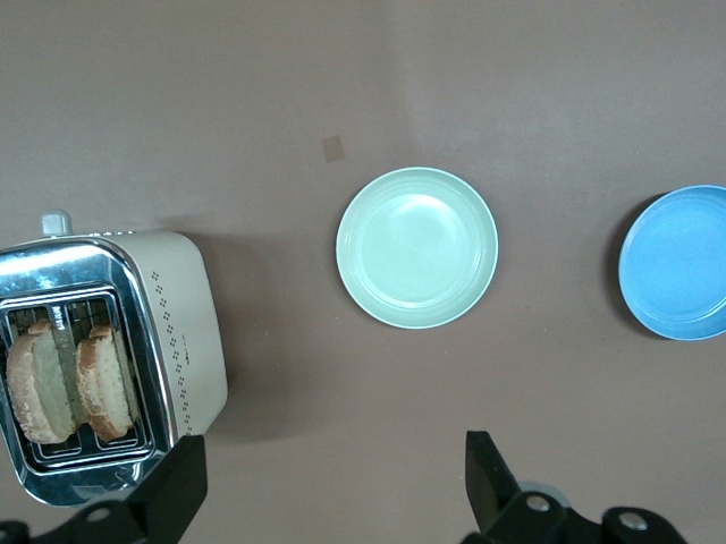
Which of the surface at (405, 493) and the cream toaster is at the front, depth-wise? The cream toaster
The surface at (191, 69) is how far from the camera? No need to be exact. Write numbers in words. Fifty-three centimetres
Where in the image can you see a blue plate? (681, 264)
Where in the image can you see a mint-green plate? (416, 247)
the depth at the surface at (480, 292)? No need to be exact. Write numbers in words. Fifty-five centimetres
